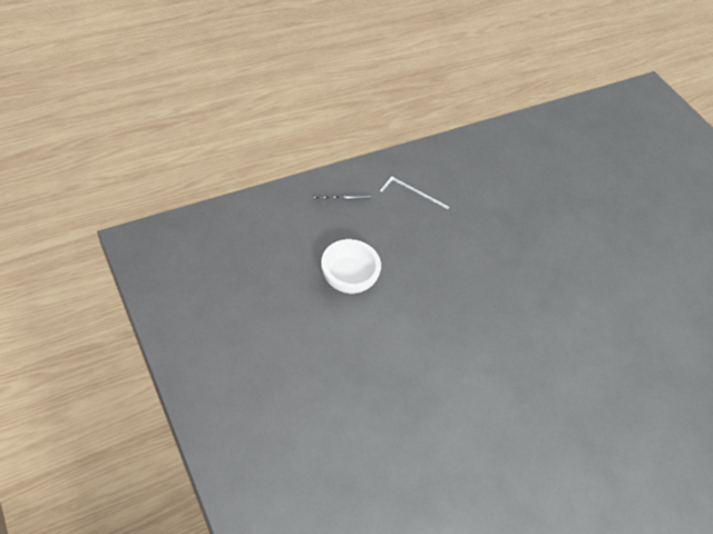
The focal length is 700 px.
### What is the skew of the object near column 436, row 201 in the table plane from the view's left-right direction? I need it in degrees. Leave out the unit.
31

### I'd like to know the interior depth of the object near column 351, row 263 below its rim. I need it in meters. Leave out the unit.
0.02

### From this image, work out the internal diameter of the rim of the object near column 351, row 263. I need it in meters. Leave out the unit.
0.06

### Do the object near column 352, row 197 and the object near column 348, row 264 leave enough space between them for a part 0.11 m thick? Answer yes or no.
no

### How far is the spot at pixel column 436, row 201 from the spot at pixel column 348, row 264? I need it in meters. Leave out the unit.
0.15

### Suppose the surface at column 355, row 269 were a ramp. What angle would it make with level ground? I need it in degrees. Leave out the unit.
0

